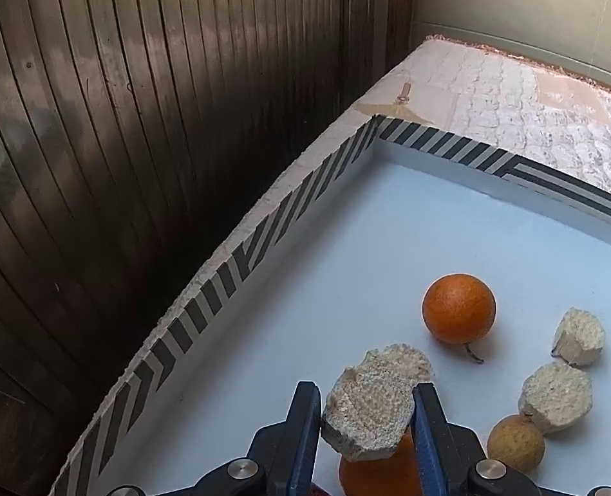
Say how far the tan round fruit near 517,442 is from the pale rough chunk near 369,411.
a: 2.5 inches
b: 1.5 inches
c: 4.4 inches
a
what's the real distance the white tray near 498,191 to pixel 553,420
a: 12.8 inches
b: 6.4 inches
b
Can you see whether the dark ribbed metal door near 79,139 or the tan round fruit near 517,442 is farther from the camera?
a: the tan round fruit
b: the dark ribbed metal door
b
